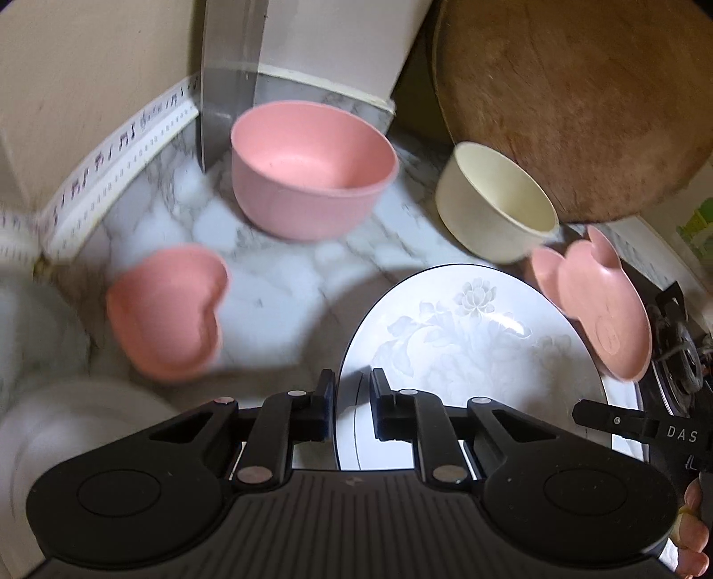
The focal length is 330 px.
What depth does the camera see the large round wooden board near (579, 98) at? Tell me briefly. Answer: It's about 21.5 centimetres away.
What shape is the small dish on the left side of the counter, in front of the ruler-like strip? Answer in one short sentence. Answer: It is shaped like a heart.
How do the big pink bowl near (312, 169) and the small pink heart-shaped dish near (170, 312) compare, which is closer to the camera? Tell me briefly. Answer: The small pink heart-shaped dish is closer.
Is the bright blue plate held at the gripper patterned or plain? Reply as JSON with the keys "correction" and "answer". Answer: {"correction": "The plate at the gripper is white, not bright blue.", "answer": "It is patterned, with a pale floral design."}
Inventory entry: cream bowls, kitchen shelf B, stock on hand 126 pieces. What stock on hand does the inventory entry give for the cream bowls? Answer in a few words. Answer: 126 pieces
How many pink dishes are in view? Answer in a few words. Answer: Three pink dishes
